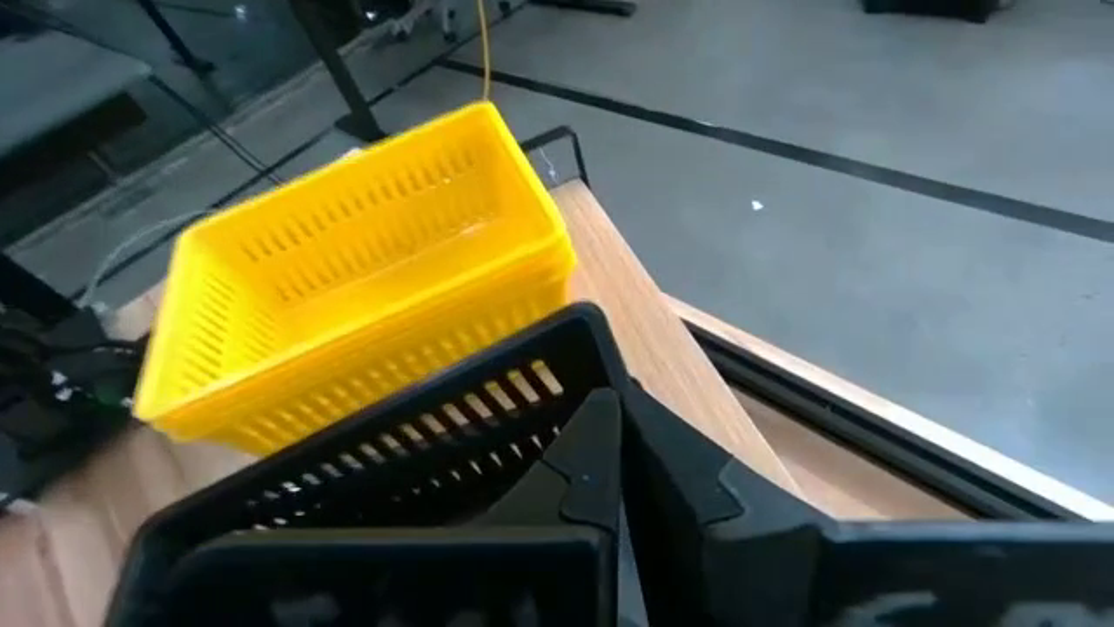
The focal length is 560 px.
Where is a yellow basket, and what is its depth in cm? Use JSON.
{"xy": [350, 296], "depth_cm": 28.8}
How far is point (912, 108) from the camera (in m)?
1.883
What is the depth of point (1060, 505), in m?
0.280
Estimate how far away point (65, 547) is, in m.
0.427
